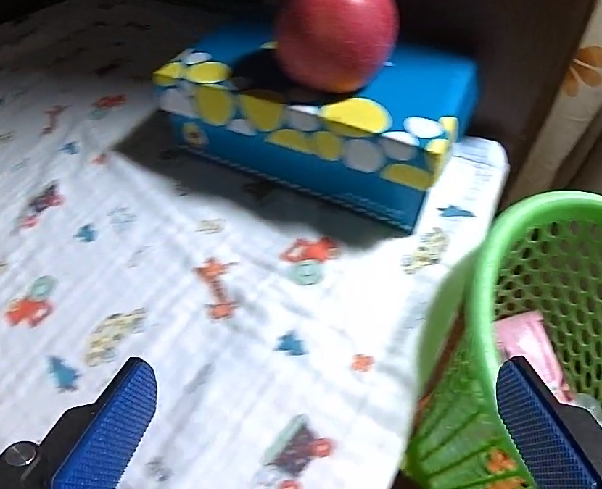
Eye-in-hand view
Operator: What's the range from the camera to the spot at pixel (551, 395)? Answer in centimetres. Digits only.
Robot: 8.6
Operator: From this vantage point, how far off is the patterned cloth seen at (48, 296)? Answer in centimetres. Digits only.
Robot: 28.2
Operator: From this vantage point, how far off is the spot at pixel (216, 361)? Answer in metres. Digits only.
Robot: 0.262
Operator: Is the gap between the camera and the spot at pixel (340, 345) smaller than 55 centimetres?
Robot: Yep.
